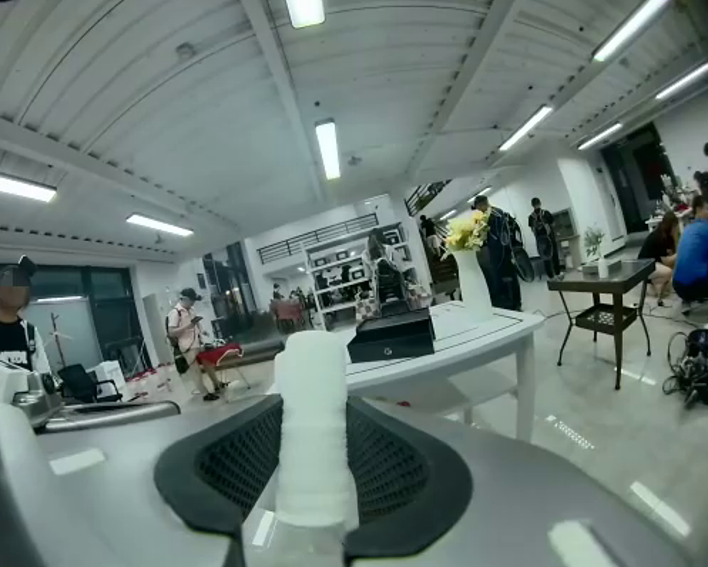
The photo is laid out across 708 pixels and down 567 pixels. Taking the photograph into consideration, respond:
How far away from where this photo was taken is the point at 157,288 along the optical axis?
345.7 centimetres

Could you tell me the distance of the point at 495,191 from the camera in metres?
4.680

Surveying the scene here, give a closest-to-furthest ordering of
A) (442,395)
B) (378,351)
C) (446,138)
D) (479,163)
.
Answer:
1. (378,351)
2. (442,395)
3. (446,138)
4. (479,163)

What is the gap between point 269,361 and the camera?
362.2cm

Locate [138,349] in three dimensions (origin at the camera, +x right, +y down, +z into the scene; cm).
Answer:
(-426.8, 131.2, 290.5)

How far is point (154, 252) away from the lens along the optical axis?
350.7 centimetres

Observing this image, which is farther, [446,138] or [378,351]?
[446,138]

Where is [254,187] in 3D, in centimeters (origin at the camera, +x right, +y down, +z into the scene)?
(-153.6, -156.1, 303.8)

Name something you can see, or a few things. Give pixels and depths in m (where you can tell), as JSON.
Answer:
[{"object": "box", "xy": [393, 335]}, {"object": "bottle", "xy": [314, 430], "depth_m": 0.091}]

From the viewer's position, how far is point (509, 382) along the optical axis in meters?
0.611

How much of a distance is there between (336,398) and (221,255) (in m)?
5.070

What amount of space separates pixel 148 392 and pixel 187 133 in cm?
368.4

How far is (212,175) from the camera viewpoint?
2.352 meters

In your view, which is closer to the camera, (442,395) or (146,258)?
(442,395)

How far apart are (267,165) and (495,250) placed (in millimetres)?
3035

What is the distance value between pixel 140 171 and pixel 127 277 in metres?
2.905

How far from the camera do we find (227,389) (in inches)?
100.75

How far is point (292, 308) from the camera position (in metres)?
4.504
